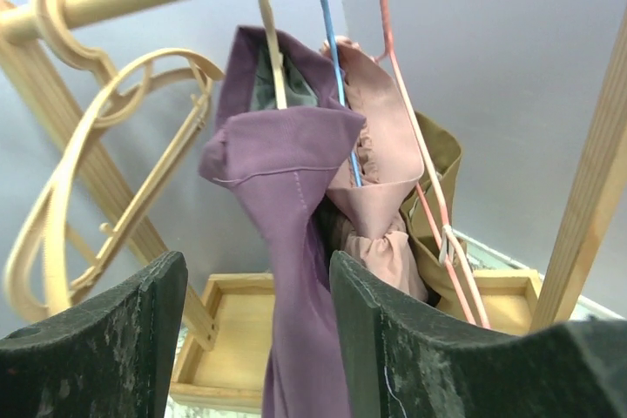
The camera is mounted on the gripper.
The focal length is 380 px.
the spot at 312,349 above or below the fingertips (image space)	below
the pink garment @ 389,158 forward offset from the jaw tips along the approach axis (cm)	17
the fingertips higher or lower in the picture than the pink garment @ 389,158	lower
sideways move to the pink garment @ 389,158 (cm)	right: 11
